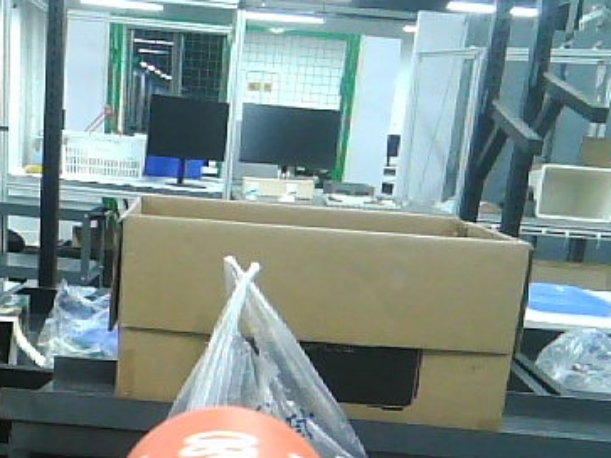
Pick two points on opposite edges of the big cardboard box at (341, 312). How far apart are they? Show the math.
Physical size ≈ 44.9 cm
Endpoints: (116, 293), (515, 327)
Size in the image = √((515 − 116)² + (327 − 293)²) = 400 px
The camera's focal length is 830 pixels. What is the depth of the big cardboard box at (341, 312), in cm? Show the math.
Depth = focal length × physical size ÷ size in the image = 830 × 44.9 ÷ 400 = 93.2 cm
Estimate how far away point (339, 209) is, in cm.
104.7
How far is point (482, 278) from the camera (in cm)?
92.3
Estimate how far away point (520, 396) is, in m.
1.094
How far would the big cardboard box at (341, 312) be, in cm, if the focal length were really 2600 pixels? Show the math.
Depth = focal length × physical size ÷ size in the image = 2600 × 44.9 ÷ 400 = 291.9 cm
